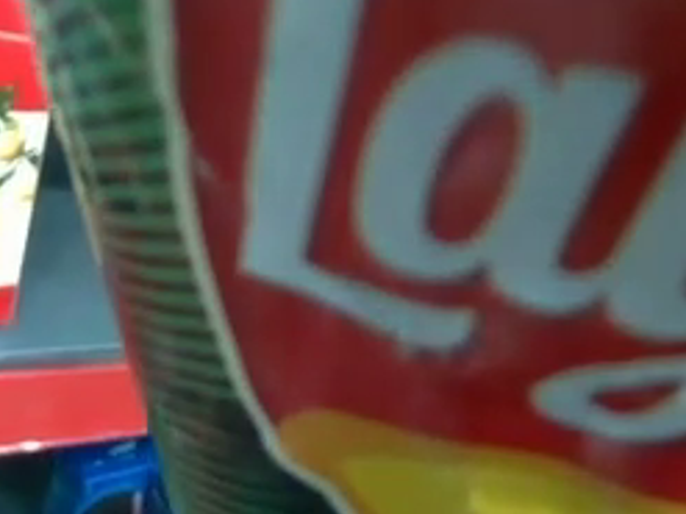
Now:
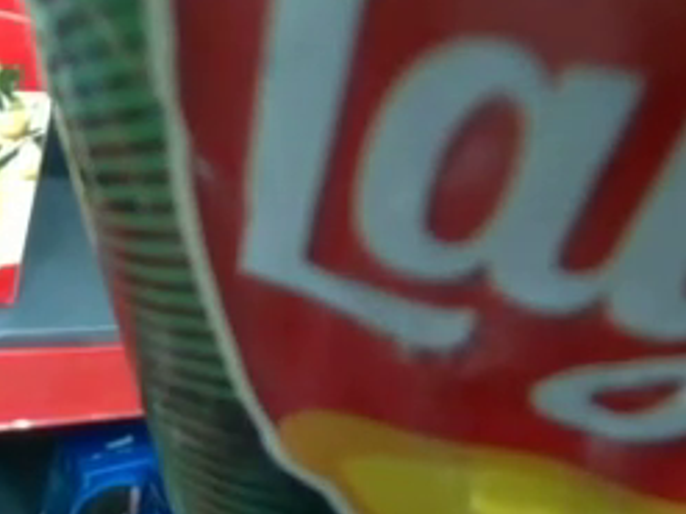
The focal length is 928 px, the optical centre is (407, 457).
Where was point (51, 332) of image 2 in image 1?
[49, 352]
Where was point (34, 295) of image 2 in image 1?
[33, 316]
